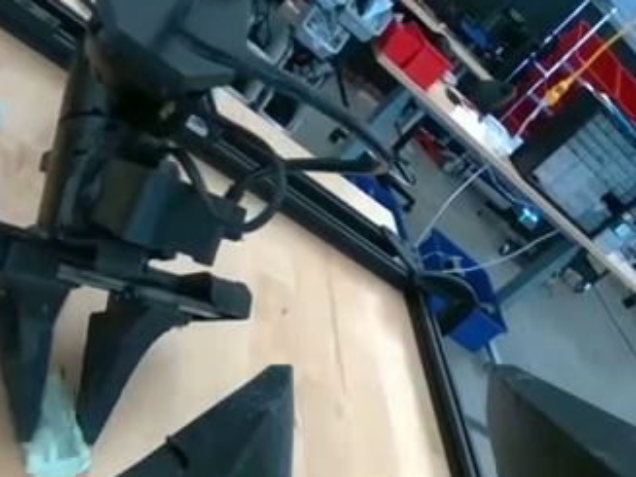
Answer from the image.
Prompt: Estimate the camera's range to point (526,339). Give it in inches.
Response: roughly 135.1 inches

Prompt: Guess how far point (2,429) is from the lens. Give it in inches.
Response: roughly 11.2 inches

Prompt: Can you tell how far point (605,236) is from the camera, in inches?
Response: roughly 103.9 inches

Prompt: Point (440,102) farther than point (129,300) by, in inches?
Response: roughly 75.1 inches

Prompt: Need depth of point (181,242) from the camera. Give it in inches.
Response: roughly 11.5 inches

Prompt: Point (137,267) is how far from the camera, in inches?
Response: roughly 12.5 inches

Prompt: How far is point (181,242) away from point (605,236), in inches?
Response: roughly 105.3 inches

